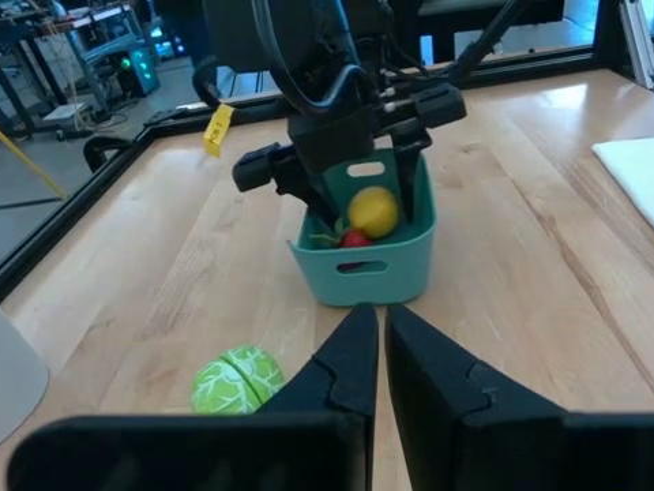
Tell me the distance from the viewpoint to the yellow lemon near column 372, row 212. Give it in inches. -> 14.1
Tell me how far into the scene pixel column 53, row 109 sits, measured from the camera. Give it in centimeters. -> 437.2
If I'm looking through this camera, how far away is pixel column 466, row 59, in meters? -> 0.673
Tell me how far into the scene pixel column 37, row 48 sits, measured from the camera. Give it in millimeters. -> 3849
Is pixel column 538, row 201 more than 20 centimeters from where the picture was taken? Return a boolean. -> True
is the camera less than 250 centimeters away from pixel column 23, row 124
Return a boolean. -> False
